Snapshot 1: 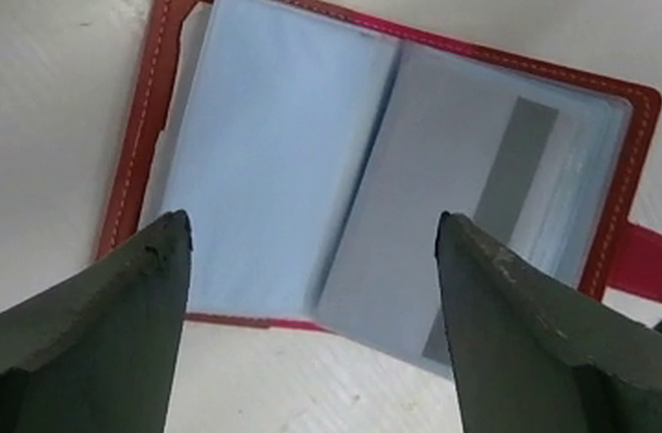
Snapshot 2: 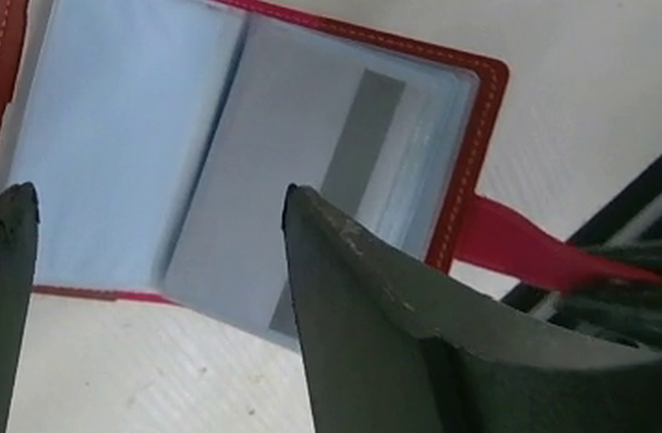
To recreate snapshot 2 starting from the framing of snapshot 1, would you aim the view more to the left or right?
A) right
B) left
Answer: A
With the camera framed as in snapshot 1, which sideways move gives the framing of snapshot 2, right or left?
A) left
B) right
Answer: B
